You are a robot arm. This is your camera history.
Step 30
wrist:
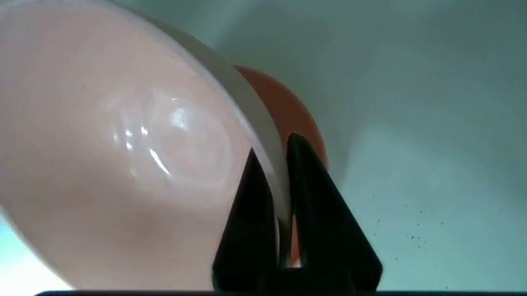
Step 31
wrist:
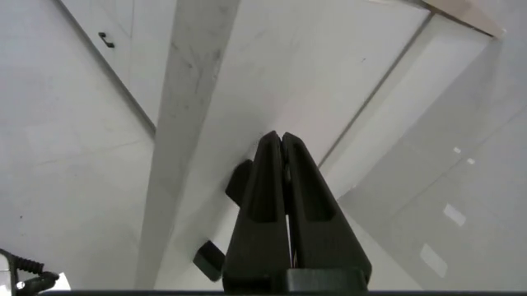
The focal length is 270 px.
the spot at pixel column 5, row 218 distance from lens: 26 inches.
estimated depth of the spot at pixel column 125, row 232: 28 inches.
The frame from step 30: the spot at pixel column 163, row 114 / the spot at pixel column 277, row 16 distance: 4 inches.
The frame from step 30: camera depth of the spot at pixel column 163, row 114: 6 inches.
